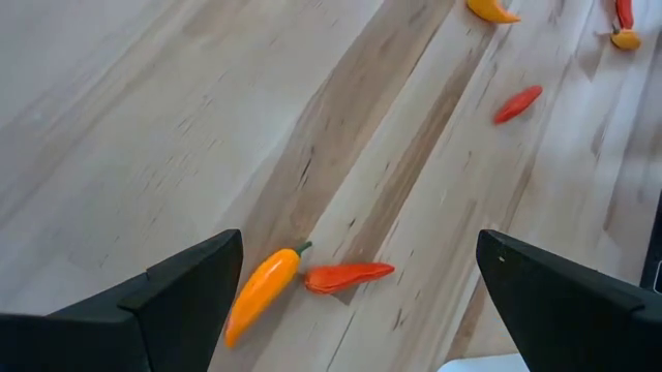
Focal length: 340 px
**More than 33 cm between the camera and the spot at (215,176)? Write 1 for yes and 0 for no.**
0

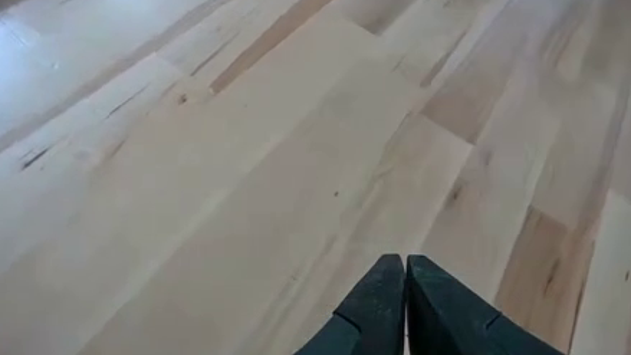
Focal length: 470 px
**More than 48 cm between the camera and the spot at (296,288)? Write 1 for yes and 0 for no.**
0

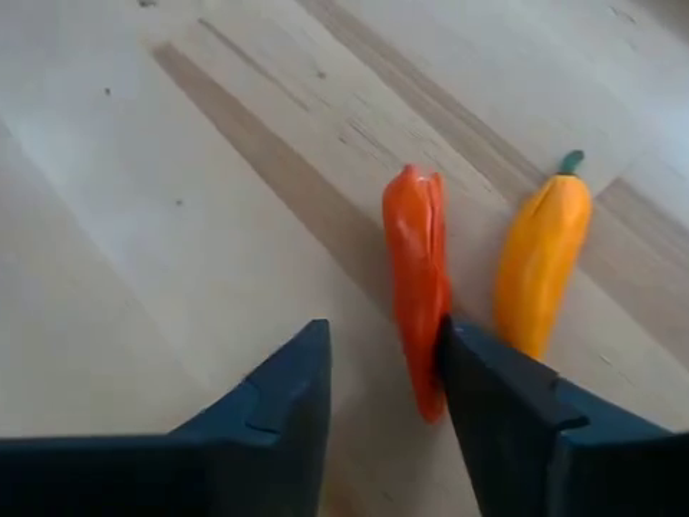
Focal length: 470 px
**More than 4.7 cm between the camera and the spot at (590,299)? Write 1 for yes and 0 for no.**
1

